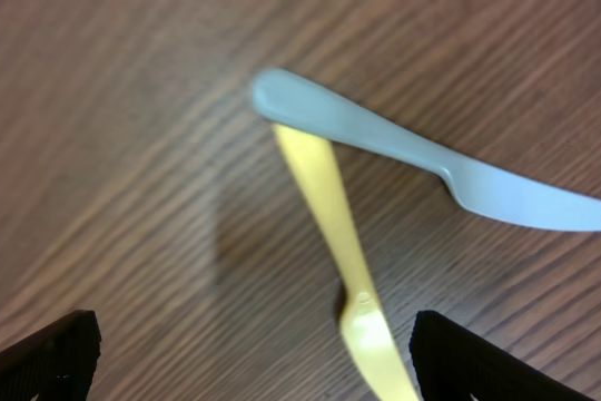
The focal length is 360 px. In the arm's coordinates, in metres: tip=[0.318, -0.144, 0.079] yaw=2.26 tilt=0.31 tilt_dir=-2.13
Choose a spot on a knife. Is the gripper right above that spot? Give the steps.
Knife: at (499, 194)
Spot straight below the gripper: (267, 244)
Offset right in the picture ≈ 0.107 m
Offset up in the picture ≈ 0.029 m
Picture right, in the arm's axes = (cos(yaw), sin(yaw)) = (cos(2.26), sin(2.26)) = (-0.636, 0.772)
Picture up, in the arm's axes = (-sin(yaw), cos(yaw)) = (-0.772, -0.636)
Move = offset right · picture right + offset up · picture up = 0.107 · (-0.636, 0.772) + 0.029 · (-0.772, -0.636) = (-0.090, 0.064) m
Target = tip + move = (0.318, -0.144) + (-0.090, 0.064) = (0.228, -0.080) m
Distance to move = √((-0.090)² + 0.064²) = 0.110 m
Lined up (within 0.02 m)? 0.110 ≥ 0.02, so no
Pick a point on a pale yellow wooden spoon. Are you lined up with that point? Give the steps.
Pale yellow wooden spoon: at (308, 152)
Spot straight below the gripper: (267, 244)
Offset right in the picture ≈ 0.019 m
Offset up in the picture ≈ 0.047 m
Picture right, in the arm's axes = (cos(yaw), sin(yaw)) = (cos(2.26), sin(2.26)) = (-0.636, 0.772)
Picture up, in the arm's axes = (-sin(yaw), cos(yaw)) = (-0.772, -0.636)
Move = offset right · picture right + offset up · picture up = 0.019 · (-0.636, 0.772) + 0.047 · (-0.772, -0.636) = (-0.048, -0.015) m
Target = tip + move = (0.318, -0.144) + (-0.048, -0.015) = (0.270, -0.159) m
Distance to move = √((-0.048)² + (-0.015)²) = 0.050 m
Lined up (within 0.02 m)? 0.050 ≥ 0.02, so no
